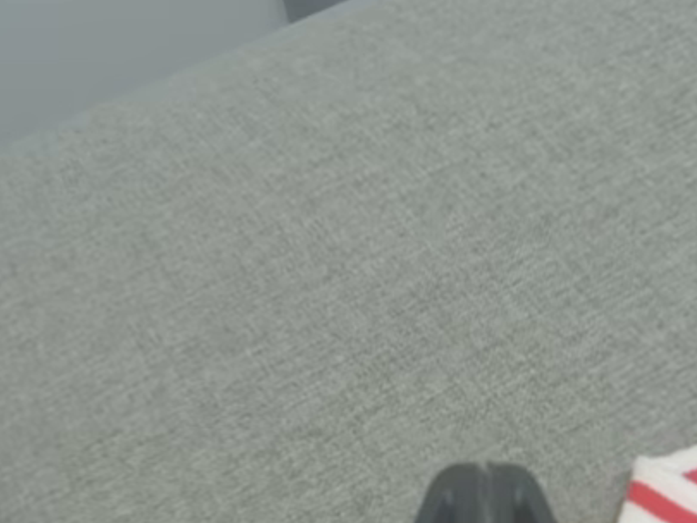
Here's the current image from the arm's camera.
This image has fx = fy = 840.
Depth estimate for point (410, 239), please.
0.173 m from the camera.
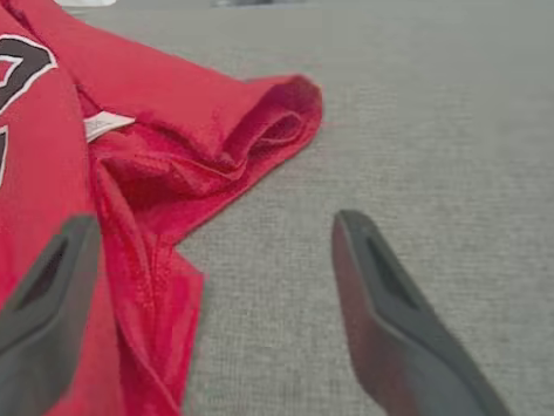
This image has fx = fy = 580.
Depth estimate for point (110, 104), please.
0.234 m from the camera.
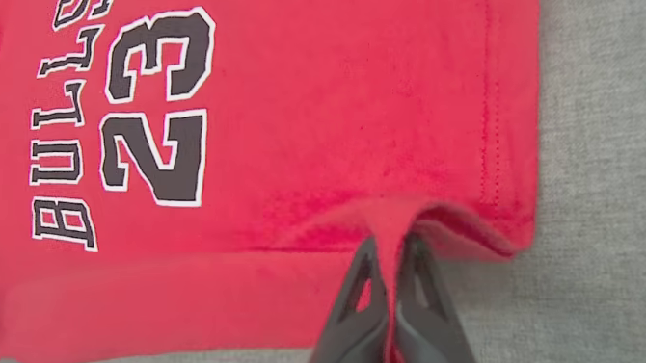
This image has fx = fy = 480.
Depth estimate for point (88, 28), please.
0.268 m from the camera.
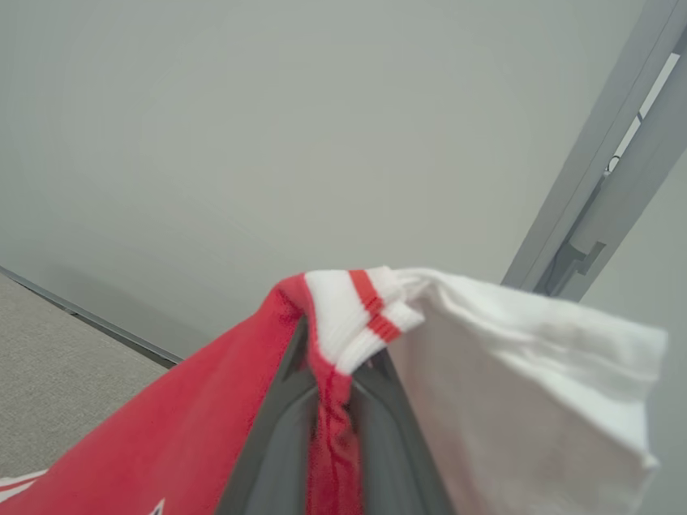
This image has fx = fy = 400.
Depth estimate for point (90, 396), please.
0.257 m from the camera.
